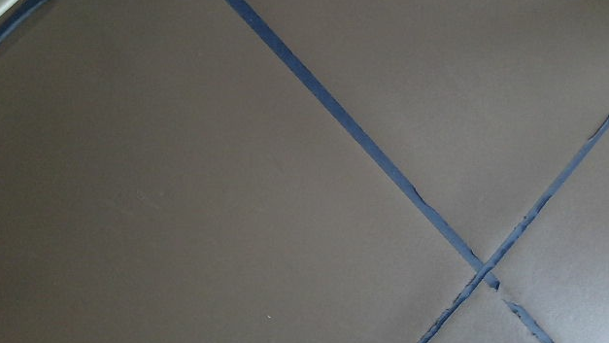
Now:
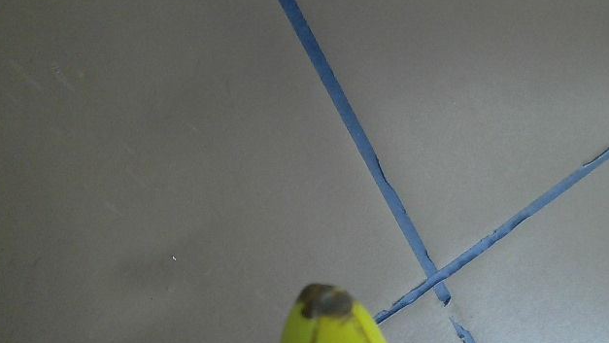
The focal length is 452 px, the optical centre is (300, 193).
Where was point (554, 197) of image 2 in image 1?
[568, 174]
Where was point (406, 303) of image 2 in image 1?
[464, 298]
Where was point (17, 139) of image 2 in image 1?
[125, 259]
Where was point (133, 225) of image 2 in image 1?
[231, 300]
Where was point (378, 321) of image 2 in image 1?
[444, 319]
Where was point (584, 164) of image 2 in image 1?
[588, 139]
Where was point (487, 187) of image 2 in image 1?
[510, 183]
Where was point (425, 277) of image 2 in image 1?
[475, 272]
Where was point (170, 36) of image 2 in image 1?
[223, 140]
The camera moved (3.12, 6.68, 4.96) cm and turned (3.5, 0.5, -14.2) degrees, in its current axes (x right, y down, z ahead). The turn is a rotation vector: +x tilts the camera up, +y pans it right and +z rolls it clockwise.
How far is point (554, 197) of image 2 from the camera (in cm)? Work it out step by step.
Same point in image 1: (568, 174)
Lens distortion: small
With the camera's turn undone = (568, 174) rotated by (-3.5, -0.5, 14.2) degrees = (557, 267)
Parallax in y = 267 − 197 = 70 px
Pixels from centre = 267 − 193 = 74 px
Depth = (focal length × move down − pixels from centre × move ahead) / parallax = (452 × 6.68 − 74 × 4.96) / 70 = (3019.36 − 367.04) / 70 = 2652.32 / 70 = 37.9 cm
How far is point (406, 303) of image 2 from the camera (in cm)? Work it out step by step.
Same point in image 1: (464, 298)
Lens distortion: small
With the camera's turn undone = (464, 298) rotated by (-3.5, -0.5, 14.2) degrees = (428, 364)
Parallax in y = 364 − 303 = 61 px
Pixels from centre = 364 − 193 = 171 px
Depth = (focal length × move down − pixels from centre × move ahead) / parallax = (452 × 6.68 − 171 × 4.96) / 61 = (3019.36 − 848.16) / 61 = 2171.2 / 61 = 35.6 cm
